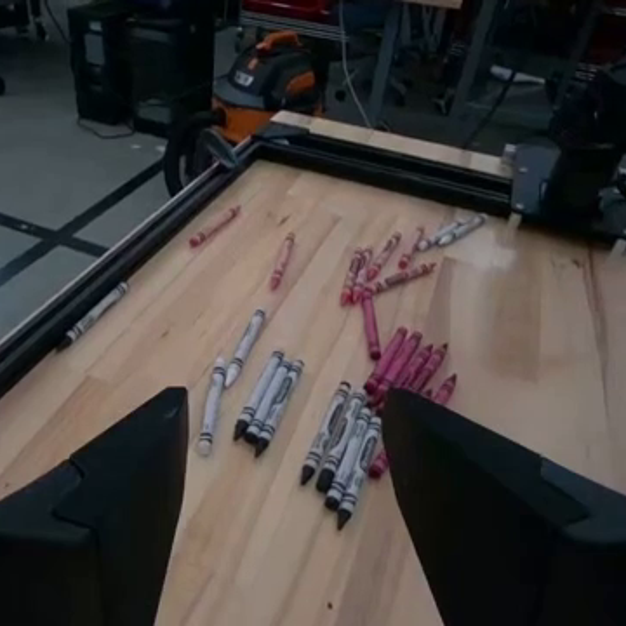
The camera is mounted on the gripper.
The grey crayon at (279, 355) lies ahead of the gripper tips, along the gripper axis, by 28.6 centimeters.
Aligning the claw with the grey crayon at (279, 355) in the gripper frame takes 1.4 centimeters right and 11.3 centimeters down.
